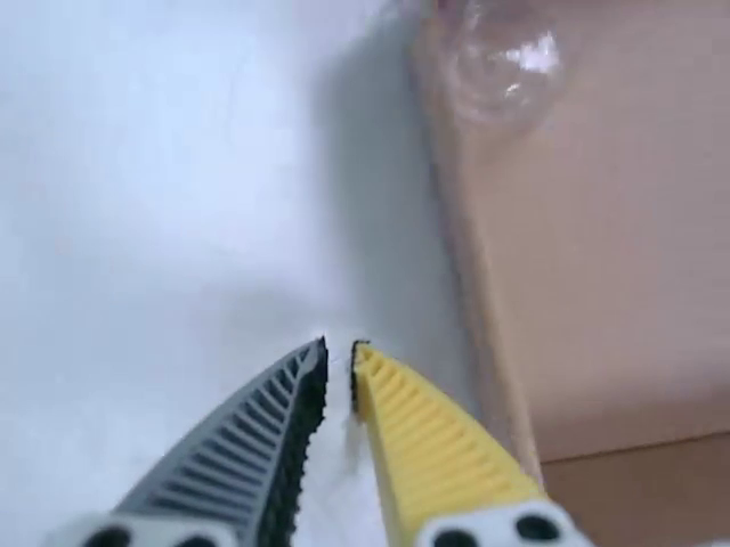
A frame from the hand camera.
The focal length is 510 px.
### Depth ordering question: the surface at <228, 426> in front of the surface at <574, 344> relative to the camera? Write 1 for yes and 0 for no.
1

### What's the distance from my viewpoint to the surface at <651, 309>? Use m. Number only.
0.156

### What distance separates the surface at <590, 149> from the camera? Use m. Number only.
0.157

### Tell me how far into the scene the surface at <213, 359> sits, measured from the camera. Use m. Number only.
0.168

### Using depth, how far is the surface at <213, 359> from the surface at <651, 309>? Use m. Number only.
0.138

